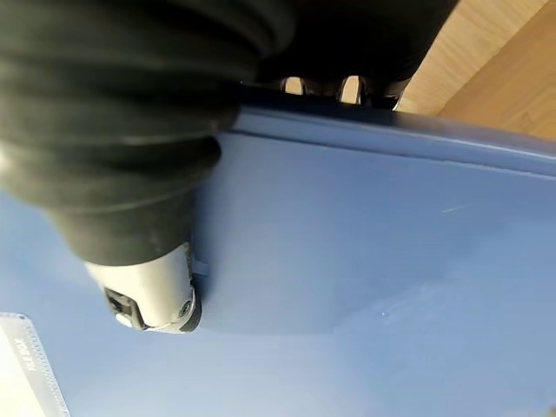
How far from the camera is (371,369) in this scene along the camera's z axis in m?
0.18

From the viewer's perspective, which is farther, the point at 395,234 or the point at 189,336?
the point at 189,336

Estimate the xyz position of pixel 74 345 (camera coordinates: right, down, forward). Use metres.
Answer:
(-0.121, 0.077, 0.173)

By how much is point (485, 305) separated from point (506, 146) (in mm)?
95

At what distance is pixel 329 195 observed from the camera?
13.4 centimetres

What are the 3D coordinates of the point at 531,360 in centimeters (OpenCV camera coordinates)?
(19.2, 9.9, 19.5)

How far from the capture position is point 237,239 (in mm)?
146

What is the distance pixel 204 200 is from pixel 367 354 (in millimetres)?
132

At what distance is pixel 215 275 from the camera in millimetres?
151

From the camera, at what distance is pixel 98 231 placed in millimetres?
106

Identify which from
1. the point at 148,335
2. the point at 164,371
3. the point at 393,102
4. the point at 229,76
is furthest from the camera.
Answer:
the point at 164,371

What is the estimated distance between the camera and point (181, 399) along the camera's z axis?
0.613 feet

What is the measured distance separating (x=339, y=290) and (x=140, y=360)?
0.12 metres

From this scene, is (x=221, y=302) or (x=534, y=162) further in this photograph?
(x=221, y=302)

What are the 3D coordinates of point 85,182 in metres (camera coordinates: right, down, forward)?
(-0.064, -0.015, 0.098)

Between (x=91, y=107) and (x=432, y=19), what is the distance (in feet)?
0.34

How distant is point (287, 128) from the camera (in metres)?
0.10

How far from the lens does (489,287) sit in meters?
0.15

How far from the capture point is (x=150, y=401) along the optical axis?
190 millimetres

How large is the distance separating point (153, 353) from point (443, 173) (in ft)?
0.60

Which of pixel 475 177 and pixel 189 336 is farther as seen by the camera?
pixel 189 336

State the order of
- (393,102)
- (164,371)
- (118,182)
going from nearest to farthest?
(118,182)
(393,102)
(164,371)

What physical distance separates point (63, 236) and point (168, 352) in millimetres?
90
